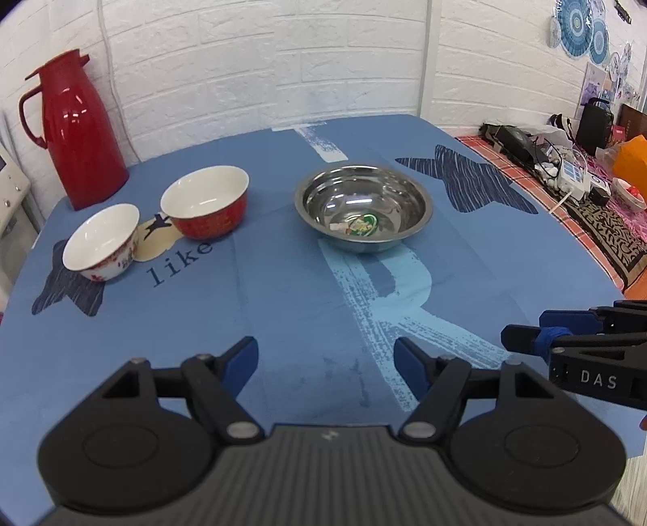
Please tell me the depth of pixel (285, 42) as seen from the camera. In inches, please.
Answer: 18.3 inches
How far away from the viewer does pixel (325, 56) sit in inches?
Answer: 20.3 inches
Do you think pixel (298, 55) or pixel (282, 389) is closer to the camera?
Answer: pixel (282, 389)
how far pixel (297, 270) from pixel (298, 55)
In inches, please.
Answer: 18.7 inches
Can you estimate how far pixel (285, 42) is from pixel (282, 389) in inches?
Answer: 23.5 inches
